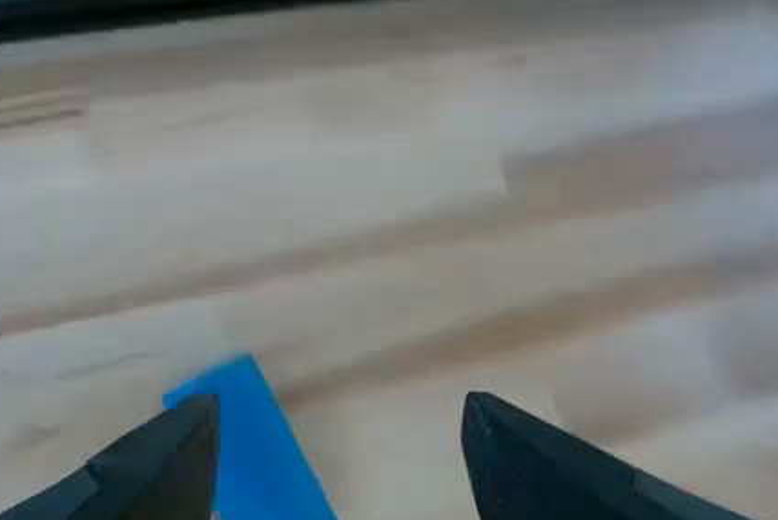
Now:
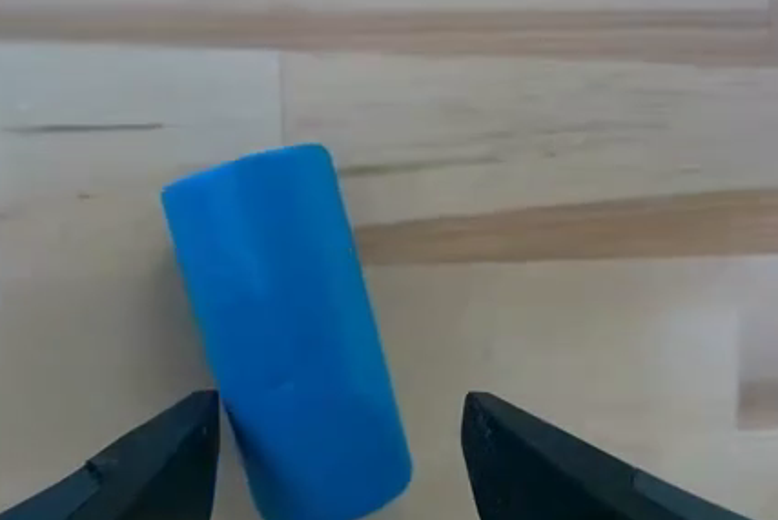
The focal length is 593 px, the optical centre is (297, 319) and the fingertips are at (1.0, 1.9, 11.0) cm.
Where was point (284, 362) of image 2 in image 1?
[245, 482]
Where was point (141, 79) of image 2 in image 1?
[135, 331]
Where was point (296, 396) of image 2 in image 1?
[255, 501]
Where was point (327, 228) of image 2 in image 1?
[261, 399]
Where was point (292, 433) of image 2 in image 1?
out of view
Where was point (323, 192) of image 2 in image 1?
[255, 380]
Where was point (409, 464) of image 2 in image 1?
out of view
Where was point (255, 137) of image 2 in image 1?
[210, 350]
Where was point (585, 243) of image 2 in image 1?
[428, 361]
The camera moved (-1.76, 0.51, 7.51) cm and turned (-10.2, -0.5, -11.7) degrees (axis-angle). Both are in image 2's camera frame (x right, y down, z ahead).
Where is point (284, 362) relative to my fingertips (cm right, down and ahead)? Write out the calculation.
Same point in image 1: (245, 482)
Lens distortion: small
Without the rotation = (245, 482) rotated by (10.2, 0.5, 11.7) degrees = (231, 360)
Shift in x = 231 - 284 = -53 px
Pixels from centre = 231 - 297 = -66 px
Depth = (focal length × move right - pixels from centre × move ahead) / shift = (593 × (-1.76) - (-66) × 7.51) / (-53) = (-1043.68 - (-495.66)) / (-53) = -548.02 / (-53) = 10.3 cm
Right of the camera = (x - centre x) × depth / focal length = (284 - 297) × 10.3 / 593 = -0.2 cm
Down from the camera = (y - centre y) × depth / focal length = (362 - 319) × 10.3 / 593 = 0.7 cm
Offset = (right, down, depth) - fingertips = (-0.2, 0.7, 10.3) - (1.0, 1.9, 11.0) = (-1.2, -1.2, -0.7) cm
If I closed now, would that point be between the fingertips? maybe
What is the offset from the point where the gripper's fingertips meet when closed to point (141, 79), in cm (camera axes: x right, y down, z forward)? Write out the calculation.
Same point in image 1: (135, 331)
Lens distortion: small
Without the rotation = (135, 331) rotated by (10.2, 0.5, 11.7) degrees = (150, 192)
Shift in y = 192 - 79 = 113 px
Pixels from centre = 192 - 319 = -127 px
Depth = (focal length × move down - pixels from centre × move ahead) / shift = (593 × 0.51 - (-127) × 7.51) / 113 = (302.43 - (-953.77)) / 113 = 1256.2 / 113 = 11.1 cm
Right of the camera = (x - centre x) × depth / focal length = (141 - 297) × 11.1 / 593 = -2.9 cm
Down from the camera = (y - centre y) × depth / focal length = (79 - 319) × 11.1 / 593 = -4.5 cm
Offset = (right, down, depth) - fingertips = (-2.9, -4.5, 11.1) - (1.0, 1.9, 11.0) = (-3.9, -6.4, 0.1) cm
If I closed now, would that point be between the fingertips? no
